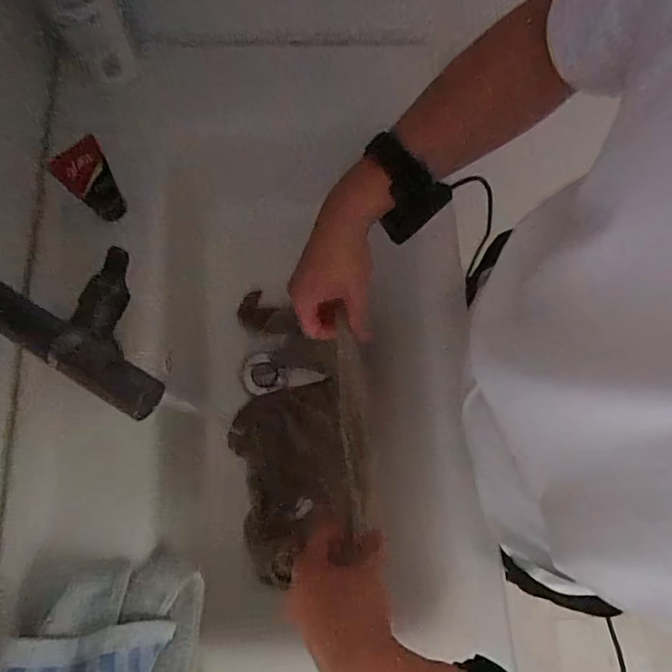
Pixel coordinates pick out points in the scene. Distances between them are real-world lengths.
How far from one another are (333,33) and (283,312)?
1.168 feet

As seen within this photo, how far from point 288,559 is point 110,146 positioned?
1.801ft

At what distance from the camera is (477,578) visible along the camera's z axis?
0.501 meters

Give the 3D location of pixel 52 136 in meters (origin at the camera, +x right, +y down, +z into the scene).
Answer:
(-0.342, -0.241, 0.603)

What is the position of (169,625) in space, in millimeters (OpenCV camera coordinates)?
(-149, 260, 449)

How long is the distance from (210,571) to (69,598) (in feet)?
0.464

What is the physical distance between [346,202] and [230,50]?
1.043 feet

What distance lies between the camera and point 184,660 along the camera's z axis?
44.6cm

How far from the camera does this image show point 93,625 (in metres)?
0.425

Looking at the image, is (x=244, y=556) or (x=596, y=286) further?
(x=244, y=556)

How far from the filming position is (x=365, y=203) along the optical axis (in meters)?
0.452

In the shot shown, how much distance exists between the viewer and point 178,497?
0.576m

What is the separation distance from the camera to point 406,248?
49.5cm

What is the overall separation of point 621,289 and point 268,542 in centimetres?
47.4

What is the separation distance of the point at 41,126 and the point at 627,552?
692mm

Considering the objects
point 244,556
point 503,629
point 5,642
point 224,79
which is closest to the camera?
point 5,642

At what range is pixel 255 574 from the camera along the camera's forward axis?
0.540 metres

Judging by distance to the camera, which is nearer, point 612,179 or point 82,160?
point 612,179

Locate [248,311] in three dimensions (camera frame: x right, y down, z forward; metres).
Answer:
(-0.117, -0.033, 0.674)

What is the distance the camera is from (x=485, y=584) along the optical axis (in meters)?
0.500

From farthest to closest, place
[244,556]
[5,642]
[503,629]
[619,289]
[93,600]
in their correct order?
[244,556], [503,629], [93,600], [5,642], [619,289]

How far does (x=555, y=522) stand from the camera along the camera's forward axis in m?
0.300

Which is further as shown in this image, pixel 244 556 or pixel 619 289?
pixel 244 556
